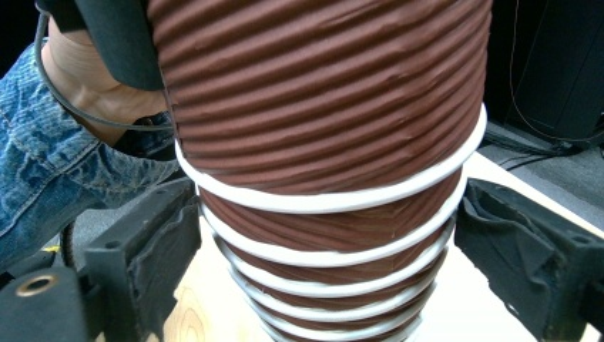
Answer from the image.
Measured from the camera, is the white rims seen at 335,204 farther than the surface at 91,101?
Nope.
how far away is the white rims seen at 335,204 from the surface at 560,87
It comes to 162.7 centimetres.
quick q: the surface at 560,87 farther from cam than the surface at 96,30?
Yep.
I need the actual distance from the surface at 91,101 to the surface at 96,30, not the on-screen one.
Roughly 12.6 centimetres in a straight line.
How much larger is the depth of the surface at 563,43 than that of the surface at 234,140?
111.5 centimetres more distance.
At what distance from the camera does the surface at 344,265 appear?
It's roughly 6.5 centimetres from the lens.
